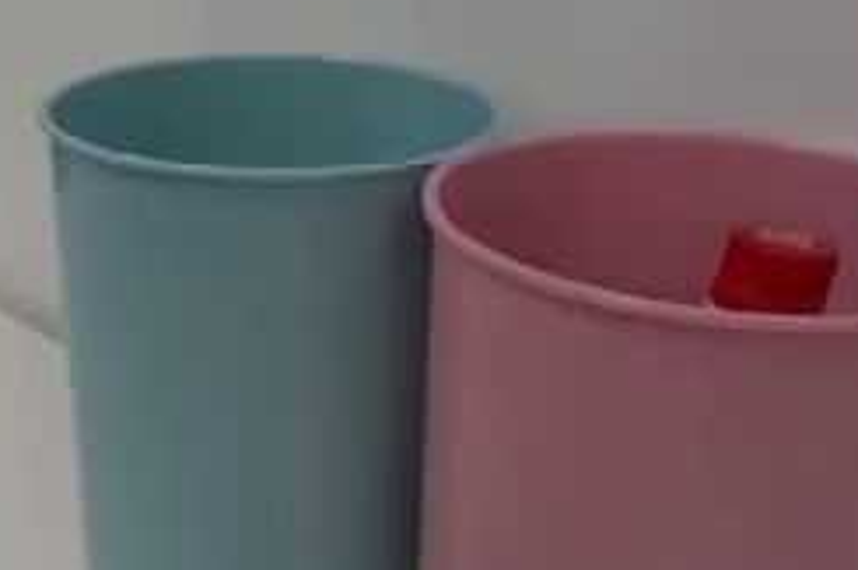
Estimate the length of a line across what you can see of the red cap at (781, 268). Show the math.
Physical size: about 3.1 cm
Edge pixels: (721, 264), (830, 272)
Size in pixels = sqrt((830 - 721)^2 + (272 - 264)^2) = 109 px
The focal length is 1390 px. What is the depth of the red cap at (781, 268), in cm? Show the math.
Distance from the camera = focal length * physical size / size in pixels = 1390 * 3.1 / 109 = 39.5 cm
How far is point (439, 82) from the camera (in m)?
0.520
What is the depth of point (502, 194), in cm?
44.4
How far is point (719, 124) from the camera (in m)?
0.471
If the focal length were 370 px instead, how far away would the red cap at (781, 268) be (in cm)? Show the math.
Distance from the camera = focal length * physical size / size in pixels = 370 * 3.1 / 109 = 10.5 cm
